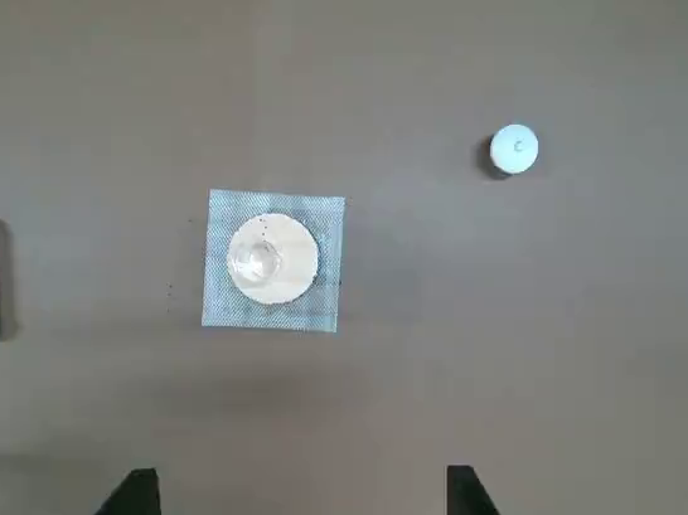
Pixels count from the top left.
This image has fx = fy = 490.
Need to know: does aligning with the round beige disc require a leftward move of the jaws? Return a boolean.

True

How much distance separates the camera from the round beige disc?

Its depth is about 17.4 inches.

